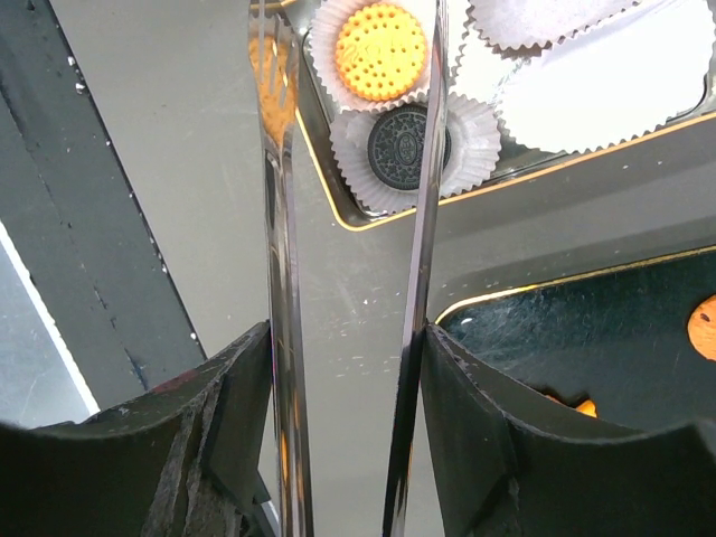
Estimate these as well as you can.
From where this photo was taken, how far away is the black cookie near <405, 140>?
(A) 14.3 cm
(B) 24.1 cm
B
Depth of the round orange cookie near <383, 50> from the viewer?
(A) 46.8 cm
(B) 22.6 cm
B
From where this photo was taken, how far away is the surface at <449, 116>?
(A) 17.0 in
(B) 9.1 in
B
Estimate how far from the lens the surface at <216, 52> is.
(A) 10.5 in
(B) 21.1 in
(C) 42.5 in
A
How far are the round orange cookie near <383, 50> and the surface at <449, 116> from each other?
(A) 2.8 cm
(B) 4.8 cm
B
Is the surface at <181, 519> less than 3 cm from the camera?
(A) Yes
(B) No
B
